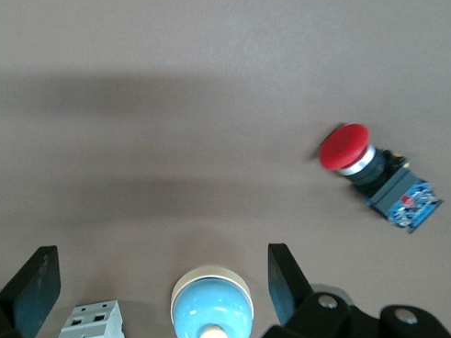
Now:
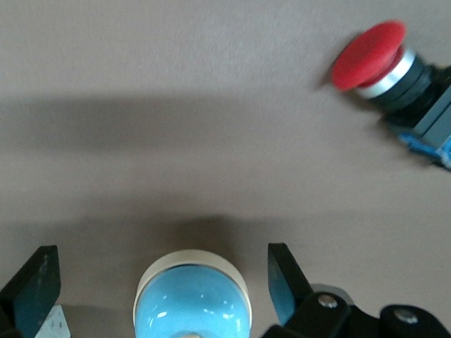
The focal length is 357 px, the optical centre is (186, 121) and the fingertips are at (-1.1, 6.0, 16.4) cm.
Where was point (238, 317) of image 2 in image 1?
[244, 314]
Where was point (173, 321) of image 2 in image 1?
[201, 317]
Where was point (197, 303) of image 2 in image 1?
[217, 304]
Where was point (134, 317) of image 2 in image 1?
[172, 312]
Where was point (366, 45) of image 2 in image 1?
[344, 139]
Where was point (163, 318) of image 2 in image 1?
[194, 314]
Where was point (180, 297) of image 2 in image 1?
[205, 300]
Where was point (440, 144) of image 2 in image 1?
[387, 209]
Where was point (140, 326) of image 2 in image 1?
[178, 319]
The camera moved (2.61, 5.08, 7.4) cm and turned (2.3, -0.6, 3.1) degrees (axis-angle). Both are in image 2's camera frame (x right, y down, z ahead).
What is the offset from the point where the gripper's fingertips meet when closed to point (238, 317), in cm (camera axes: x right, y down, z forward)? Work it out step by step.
Same point in image 1: (244, 314)
Lens distortion: small
With the camera's turn undone = (244, 314) rotated by (-2.3, 0.6, -3.1) degrees = (260, 330)
Shift in x = 260 − 238 = 22 px
Pixels from centre = 260 − 186 = 74 px
Depth = (focal length × move right − pixels from centre × move ahead) / shift = (357 × 2.61 − 74 × 7.4) / 22 = (931.77 − 547.6) / 22 = 384.17 / 22 = 17.5 cm
Right of the camera = (x − centre x) × depth / focal length = (238 − 186) × 17.5 / 357 = 2.5 cm
Down from the camera = (y − centre y) × depth / focal length = (317 − 121) × 17.5 / 357 = 9.6 cm
Offset = (right, down, depth) − fingertips = (2.5, 9.6, 17.5) − (-1.1, 6.0, 16.4) = (3.6, 3.6, 1.1) cm
Between the fingers? no
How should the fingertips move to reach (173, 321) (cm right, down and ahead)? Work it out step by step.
Same point in image 1: (201, 317)
Lens distortion: small
With the camera's turn undone = (201, 317) rotated by (-2.3, 0.6, -3.1) degrees = (216, 335)
Shift in x = 216 − 173 = 43 px
Pixels from centre = 216 − 186 = 30 px
Depth = (focal length × move right − pixels from centre × move ahead) / shift = (357 × 2.61 − 30 × 7.4) / 43 = (931.77 − 222) / 43 = 709.77 / 43 = 16.5 cm
Right of the camera ≈ -0.6 cm
Down from the camera ≈ 9.4 cm
Offset = (right, down, depth) − fingertips = (-0.6, 9.4, 16.5) − (-1.1, 6.0, 16.4) = (0.5, 3.4, 0.1) cm
Between the fingers? no
